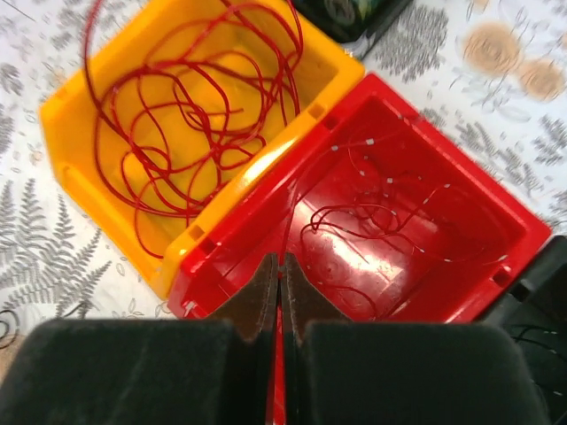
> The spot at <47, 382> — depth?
3.0 centimeters
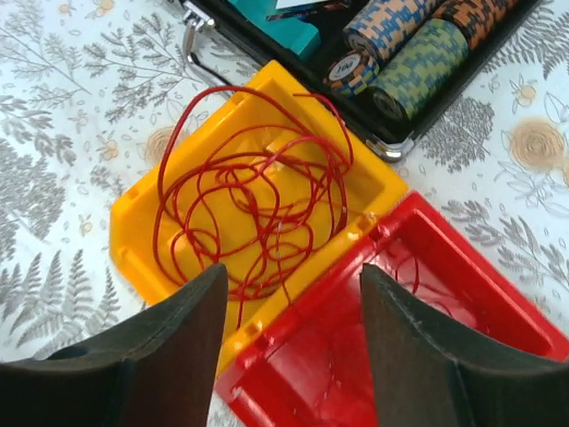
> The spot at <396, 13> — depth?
30.2 centimeters
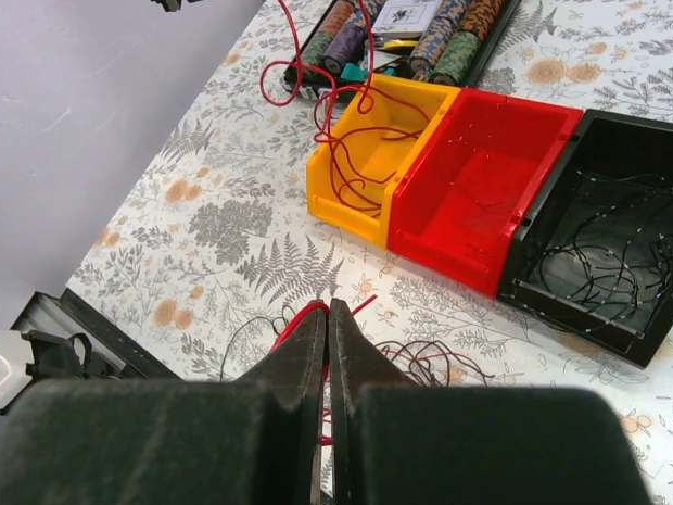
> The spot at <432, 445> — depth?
3.1 centimeters
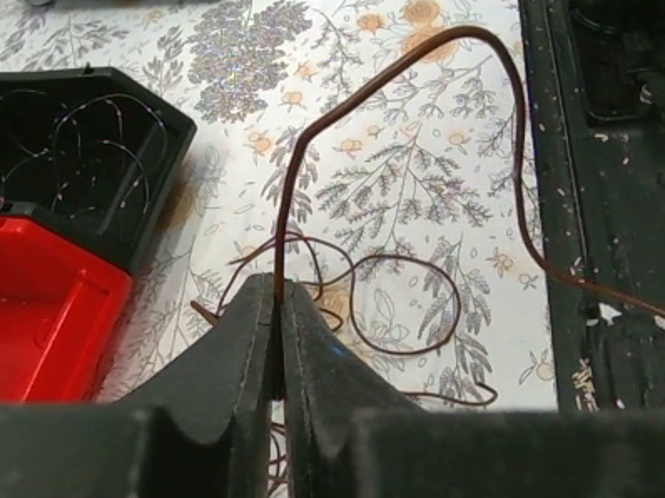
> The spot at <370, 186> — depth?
40.9 centimeters
